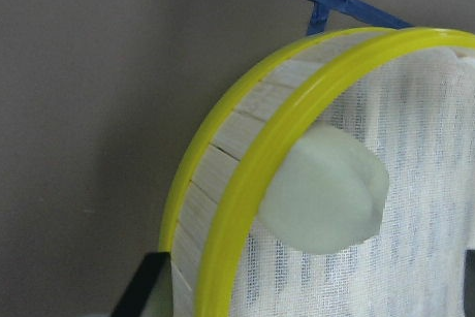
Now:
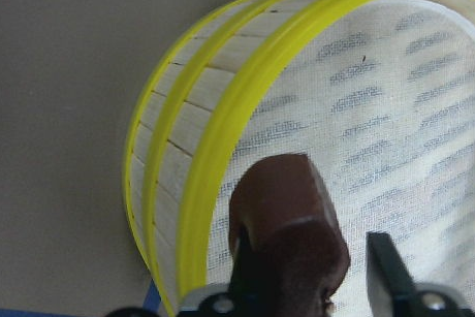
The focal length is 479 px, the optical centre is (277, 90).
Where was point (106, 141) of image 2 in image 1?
[133, 240]
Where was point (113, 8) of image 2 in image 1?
[133, 77]
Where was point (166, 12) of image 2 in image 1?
[198, 75]
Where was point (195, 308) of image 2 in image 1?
on the gripper
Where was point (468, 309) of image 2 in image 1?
on the gripper
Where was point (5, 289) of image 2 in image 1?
out of view
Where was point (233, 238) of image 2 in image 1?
on the gripper
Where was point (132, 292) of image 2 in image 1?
out of view
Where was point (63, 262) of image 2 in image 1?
out of view
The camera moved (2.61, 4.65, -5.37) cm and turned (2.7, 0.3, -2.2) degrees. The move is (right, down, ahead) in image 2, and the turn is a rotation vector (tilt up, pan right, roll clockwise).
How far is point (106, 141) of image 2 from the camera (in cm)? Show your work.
Match in image 1: (133, 240)
Lens distortion: small
Corrected for the turn = (133, 240) rotated by (-2.7, -0.3, 2.2) degrees = (122, 260)
Parallax in y = 260 - 141 = 119 px
Pixels from centre = 260 - 90 = 170 px
Depth = (focal length * move down - pixels from centre * move ahead) / parallax = (479 * 4.65 - 170 * (-5.37)) / 119 = (2227.35 - (-912.9)) / 119 = 3140.25 / 119 = 26.4 cm
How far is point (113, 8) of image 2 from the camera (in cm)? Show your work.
Match in image 1: (133, 77)
Lens distortion: small
Corrected for the turn = (133, 77) rotated by (-2.7, -0.3, 2.2) degrees = (130, 94)
Parallax in y = 94 - 8 = 86 px
Pixels from centre = 94 - 90 = 4 px
Depth = (focal length * move down - pixels from centre * move ahead) / parallax = (479 * 4.65 - 4 * (-5.37)) / 86 = (2227.35 - (-21.48)) / 86 = 2248.83 / 86 = 26.1 cm
